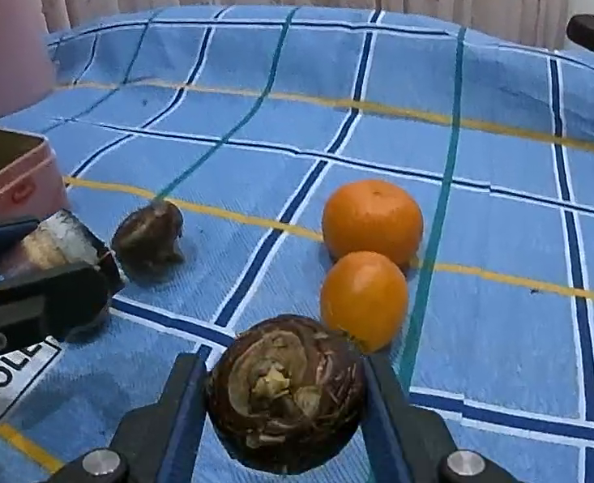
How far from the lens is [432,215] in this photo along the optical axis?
263 millimetres

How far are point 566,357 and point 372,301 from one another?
8.6 centimetres

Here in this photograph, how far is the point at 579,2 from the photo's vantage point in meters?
1.945

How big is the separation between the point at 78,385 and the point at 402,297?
0.131m

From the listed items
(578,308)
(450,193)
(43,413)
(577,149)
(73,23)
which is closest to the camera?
(43,413)

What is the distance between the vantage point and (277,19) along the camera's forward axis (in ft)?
1.385

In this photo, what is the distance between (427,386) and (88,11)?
43.96 inches

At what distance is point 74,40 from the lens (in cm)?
50.8

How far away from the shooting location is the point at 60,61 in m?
0.510

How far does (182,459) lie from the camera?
8.8 centimetres

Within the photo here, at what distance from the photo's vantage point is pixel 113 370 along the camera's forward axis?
184 mm

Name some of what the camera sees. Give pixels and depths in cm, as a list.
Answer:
- round brown fruit (284, 402): 9.9 cm

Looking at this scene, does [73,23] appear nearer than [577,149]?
No

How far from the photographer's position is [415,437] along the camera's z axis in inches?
3.41

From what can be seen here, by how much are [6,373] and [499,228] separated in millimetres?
250

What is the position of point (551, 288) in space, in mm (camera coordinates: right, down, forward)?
(119, 22, 211)

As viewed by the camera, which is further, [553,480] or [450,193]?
[450,193]

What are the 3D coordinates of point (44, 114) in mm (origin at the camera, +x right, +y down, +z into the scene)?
(-236, -119, 413)
